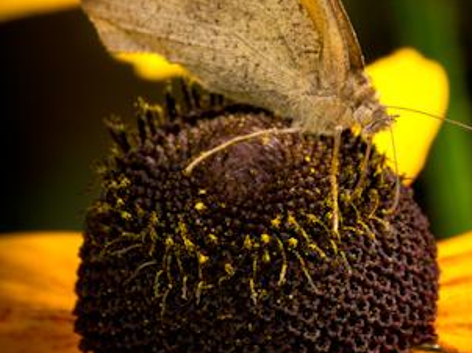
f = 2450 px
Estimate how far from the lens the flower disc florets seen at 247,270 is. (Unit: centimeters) 13.8 centimetres
